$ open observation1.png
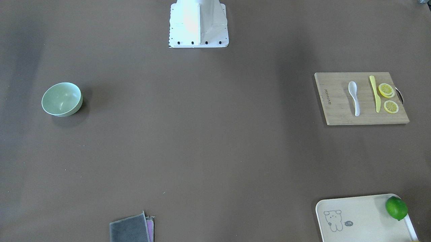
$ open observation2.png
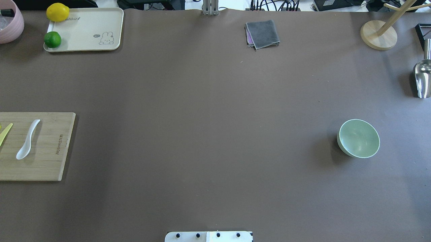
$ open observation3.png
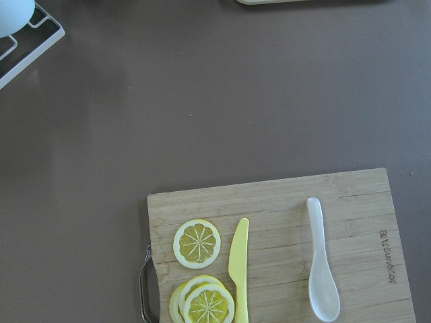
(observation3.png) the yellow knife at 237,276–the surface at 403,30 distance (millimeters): 460
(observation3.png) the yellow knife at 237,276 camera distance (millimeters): 379
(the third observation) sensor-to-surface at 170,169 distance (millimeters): 413
